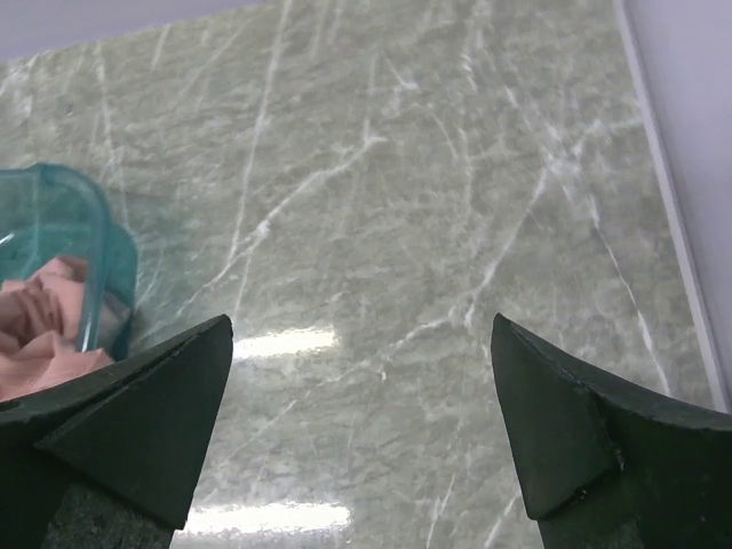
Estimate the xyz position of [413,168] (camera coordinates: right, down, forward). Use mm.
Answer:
(37, -100, 433)

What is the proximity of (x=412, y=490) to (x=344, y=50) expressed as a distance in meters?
0.43

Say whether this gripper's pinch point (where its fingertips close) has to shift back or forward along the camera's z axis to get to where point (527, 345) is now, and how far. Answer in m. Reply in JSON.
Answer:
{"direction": "back", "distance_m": 0.035}

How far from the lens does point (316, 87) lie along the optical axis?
0.47 m

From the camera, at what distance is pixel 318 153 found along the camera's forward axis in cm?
45.3

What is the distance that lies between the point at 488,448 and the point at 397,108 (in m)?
0.33

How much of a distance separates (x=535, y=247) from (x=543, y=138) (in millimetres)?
105

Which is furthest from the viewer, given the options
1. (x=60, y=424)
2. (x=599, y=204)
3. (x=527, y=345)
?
(x=599, y=204)

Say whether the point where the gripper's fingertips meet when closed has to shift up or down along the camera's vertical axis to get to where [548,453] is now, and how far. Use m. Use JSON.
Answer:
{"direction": "down", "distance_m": 0.022}

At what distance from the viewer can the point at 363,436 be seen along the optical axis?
0.39 m

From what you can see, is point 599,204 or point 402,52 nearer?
point 599,204

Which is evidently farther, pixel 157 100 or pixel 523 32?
pixel 157 100

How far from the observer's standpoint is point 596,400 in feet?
0.27

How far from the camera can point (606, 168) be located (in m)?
0.40

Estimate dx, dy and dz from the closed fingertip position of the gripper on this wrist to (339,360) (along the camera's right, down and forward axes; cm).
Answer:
(-2.7, 6.1, 25.7)

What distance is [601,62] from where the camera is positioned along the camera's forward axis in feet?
1.39

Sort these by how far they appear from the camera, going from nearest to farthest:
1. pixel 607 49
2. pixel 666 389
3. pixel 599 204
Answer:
pixel 666 389 < pixel 599 204 < pixel 607 49

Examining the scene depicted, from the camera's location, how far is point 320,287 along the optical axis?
0.42 m

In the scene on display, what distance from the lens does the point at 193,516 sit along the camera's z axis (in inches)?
15.72

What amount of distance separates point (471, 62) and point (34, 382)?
494 mm

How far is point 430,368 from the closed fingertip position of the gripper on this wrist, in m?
0.26

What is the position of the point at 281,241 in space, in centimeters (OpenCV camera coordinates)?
(-9.0, -3.0, 44.0)

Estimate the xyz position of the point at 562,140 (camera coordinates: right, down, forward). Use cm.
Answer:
(17.4, -12.2, 41.5)

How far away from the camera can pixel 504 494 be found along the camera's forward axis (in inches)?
14.24

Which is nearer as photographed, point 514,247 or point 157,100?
point 514,247

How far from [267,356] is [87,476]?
1.144 feet

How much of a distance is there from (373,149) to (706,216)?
0.971 feet
